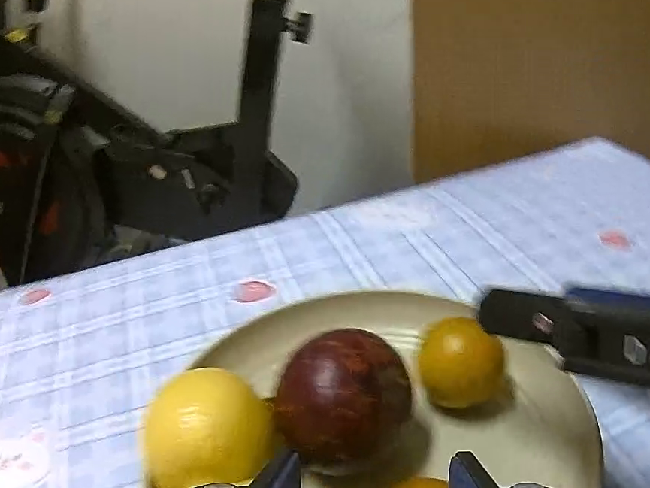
Locate a lemon with one point. -> 204,431
Where in the image do you see a cream plate, and how far from the camera (in centimetres)? -> 562,437, 23.4 cm
How much distance separates the camera from the counter at 457,228, in centimetres? -> About 40.3 cm.
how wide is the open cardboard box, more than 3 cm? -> I don't see any open cardboard box in this image.
